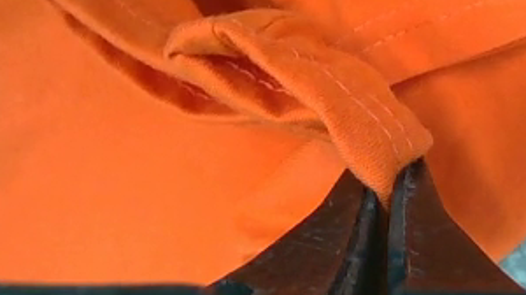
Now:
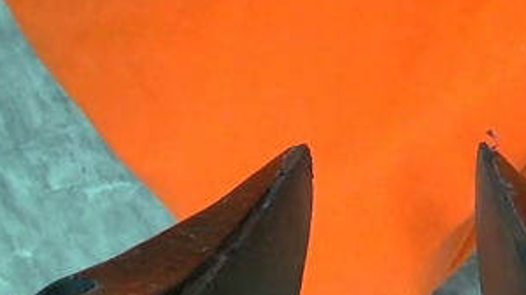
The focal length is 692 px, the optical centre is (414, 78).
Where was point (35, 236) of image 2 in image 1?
out of view
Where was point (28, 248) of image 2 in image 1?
out of view
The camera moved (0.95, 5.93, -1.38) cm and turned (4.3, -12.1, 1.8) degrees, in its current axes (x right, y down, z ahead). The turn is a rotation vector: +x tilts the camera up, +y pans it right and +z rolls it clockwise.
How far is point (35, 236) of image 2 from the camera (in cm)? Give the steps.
Match in image 1: out of view, so can't triangulate
Depth ≈ 31.4 cm
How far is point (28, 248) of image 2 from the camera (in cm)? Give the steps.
Match in image 1: out of view, so can't triangulate
Depth ≈ 31.7 cm
